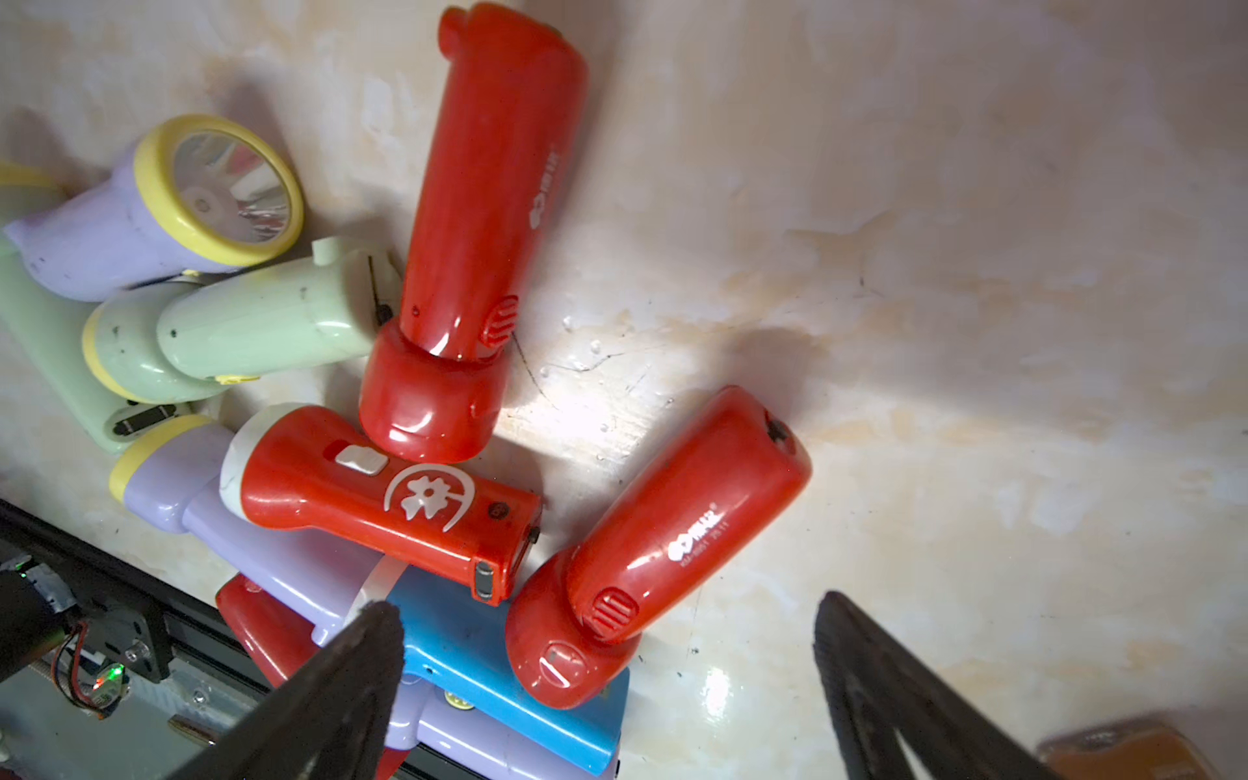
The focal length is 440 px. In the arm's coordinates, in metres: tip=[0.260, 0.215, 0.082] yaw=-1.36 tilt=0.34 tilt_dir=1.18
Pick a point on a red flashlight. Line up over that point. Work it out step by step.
Red flashlight: at (730, 472)
Spot straight below the gripper: (647, 519)
Offset right in the image ~ 0.023 m
Offset up in the image ~ 0.018 m
Image right, in the arm's axes = (cos(yaw), sin(yaw)) = (cos(-1.36), sin(-1.36)) = (0.209, -0.978)
Image up, in the arm's axes = (-sin(yaw), cos(yaw)) = (0.978, 0.209)
Move = offset right * image right + offset up * image up = 0.023 * (0.209, -0.978) + 0.018 * (0.978, 0.209) = (0.022, -0.019) m
Target = tip + move = (0.260, 0.215) + (0.022, -0.019) = (0.282, 0.196) m
Length of the move = sqrt(0.022**2 + (-0.019)**2) = 0.029 m
Lined up to begin with (within 0.02 m)? 0.029 >= 0.02, so no
